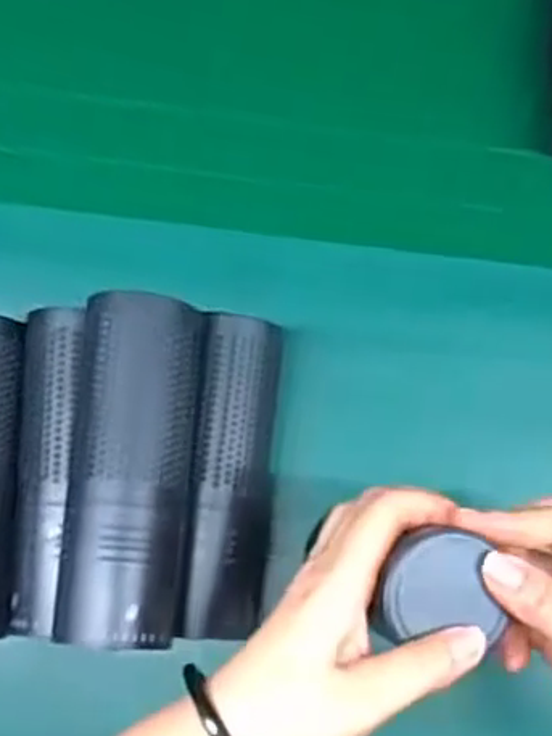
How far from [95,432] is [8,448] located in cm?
7.9

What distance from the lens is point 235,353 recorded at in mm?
507

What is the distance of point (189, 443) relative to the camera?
478 mm

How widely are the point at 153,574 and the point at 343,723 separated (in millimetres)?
133

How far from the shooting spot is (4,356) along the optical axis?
0.52 metres

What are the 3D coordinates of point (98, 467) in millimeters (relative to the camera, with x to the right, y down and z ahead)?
(-80, 47, 453)

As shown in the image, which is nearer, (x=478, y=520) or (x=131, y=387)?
(x=478, y=520)

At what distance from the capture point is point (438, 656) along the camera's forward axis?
356 mm

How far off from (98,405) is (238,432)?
0.248 ft

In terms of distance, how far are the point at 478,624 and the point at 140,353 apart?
0.20m

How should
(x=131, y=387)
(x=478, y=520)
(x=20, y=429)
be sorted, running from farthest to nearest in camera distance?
1. (x=20, y=429)
2. (x=131, y=387)
3. (x=478, y=520)

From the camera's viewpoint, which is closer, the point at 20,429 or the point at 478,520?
the point at 478,520

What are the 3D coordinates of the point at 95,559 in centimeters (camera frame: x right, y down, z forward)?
(-8.1, 8.8, 44.6)

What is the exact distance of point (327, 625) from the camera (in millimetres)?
365

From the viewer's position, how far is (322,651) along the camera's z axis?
0.36m

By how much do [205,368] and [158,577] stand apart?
10.7cm

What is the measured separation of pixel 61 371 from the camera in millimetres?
503

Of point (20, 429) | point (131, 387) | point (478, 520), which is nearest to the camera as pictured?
point (478, 520)

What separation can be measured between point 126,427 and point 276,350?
0.10 metres

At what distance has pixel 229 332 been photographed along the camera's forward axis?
506 millimetres

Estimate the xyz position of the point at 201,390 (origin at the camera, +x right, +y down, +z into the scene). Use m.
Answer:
(-0.036, 0.013, 0.492)

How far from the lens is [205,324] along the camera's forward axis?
0.50 metres
